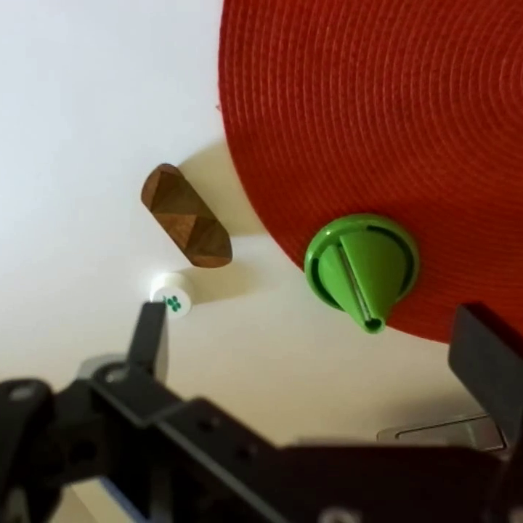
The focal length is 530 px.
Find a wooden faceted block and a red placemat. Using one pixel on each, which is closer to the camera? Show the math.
Wooden faceted block: at (171, 198), depth ≈ 32.6 cm
Red placemat: at (468, 117), depth ≈ 29.4 cm
Comparison: 29.4 < 32.6
Answer: red placemat
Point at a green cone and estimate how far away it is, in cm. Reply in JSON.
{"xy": [361, 256], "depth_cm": 30.6}
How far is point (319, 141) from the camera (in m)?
0.312
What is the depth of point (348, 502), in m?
0.073
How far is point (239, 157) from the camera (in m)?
0.323
